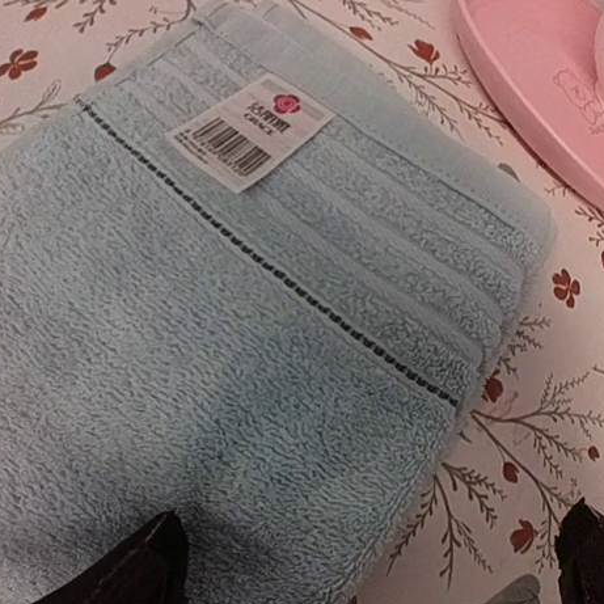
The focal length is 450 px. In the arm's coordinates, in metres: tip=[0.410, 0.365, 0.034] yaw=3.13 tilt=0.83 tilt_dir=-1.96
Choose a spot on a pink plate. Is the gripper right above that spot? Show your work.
Pink plate: pixel (527, 49)
Going straight down, the gripper lands at: (352, 530)
Offset right in the picture ≈ 0.106 m
Offset up in the picture ≈ 0.227 m
Picture right, in the arm's axes = (cos(yaw), sin(yaw)) = (cos(3.13), sin(3.13)) = (-1.000, 0.012)
Picture up, in the arm's axes = (-sin(yaw), cos(yaw)) = (-0.012, -1.000)
Move = offset right × picture right + offset up × picture up = 0.106 × (-1.000, 0.012) + 0.227 × (-0.012, -1.000) = (-0.109, -0.226) m
Target = tip + move = (0.410, 0.365) + (-0.109, -0.226) = (0.301, 0.139) m
Length of the move = √((-0.109)² + (-0.226)²) = 0.251 m
Lined up (within 0.02 m)? 0.251 ≥ 0.02, so no
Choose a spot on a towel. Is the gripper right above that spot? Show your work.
Towel: pixel (258, 360)
Going straight down, the gripper lands at: (352, 530)
Offset right in the picture ≈ -0.025 m
Offset up in the picture ≈ 0.044 m
Picture right, in the arm's axes = (cos(yaw), sin(yaw)) = (cos(3.13), sin(3.13)) = (-1.000, 0.012)
Picture up, in the arm's axes = (-sin(yaw), cos(yaw)) = (-0.012, -1.000)
Move = offset right × picture right + offset up × picture up = -0.025 × (-1.000, 0.012) + 0.044 × (-0.012, -1.000) = (0.024, -0.044) m
Target = tip + move = (0.410, 0.365) + (0.024, -0.044) = (0.434, 0.321) m
Length of the move = √(0.024² + (-0.044)²) = 0.050 m
Lined up (within 0.02 m)? 0.050 ≥ 0.02, so no
